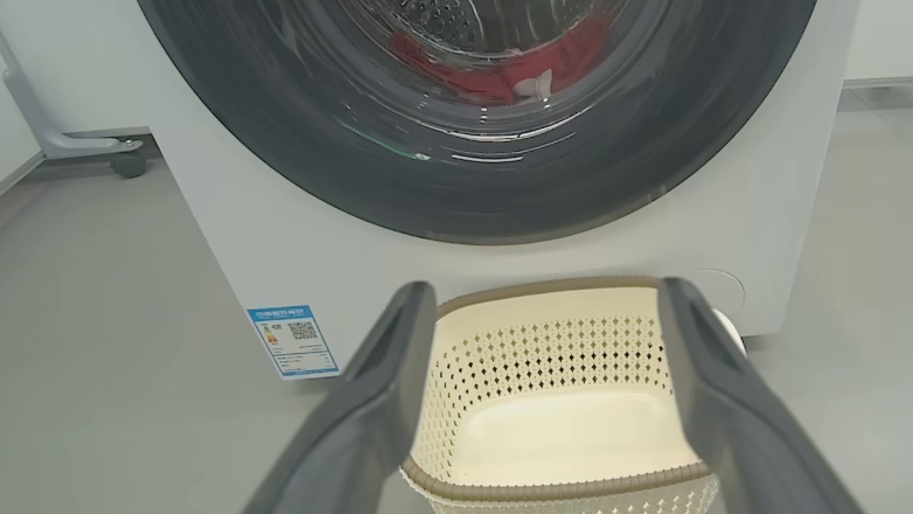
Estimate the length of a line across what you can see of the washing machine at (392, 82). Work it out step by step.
True size ≈ 58.9 cm
Endpoints: (137, 82), (841, 82)
Apparent size = 841 − 137 = 704 px
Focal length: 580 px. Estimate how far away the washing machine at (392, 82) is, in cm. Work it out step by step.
Distance from the camera = focal length × true size ÷ apparent size = 580 × 58.9 ÷ 704 = 48.5 cm
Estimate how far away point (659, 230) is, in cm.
57.1
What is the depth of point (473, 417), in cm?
62.2
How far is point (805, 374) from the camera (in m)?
0.661
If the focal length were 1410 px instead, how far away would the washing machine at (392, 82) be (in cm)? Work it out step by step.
Distance from the camera = focal length × true size ÷ apparent size = 1410 × 58.9 ÷ 704 = 118.0 cm
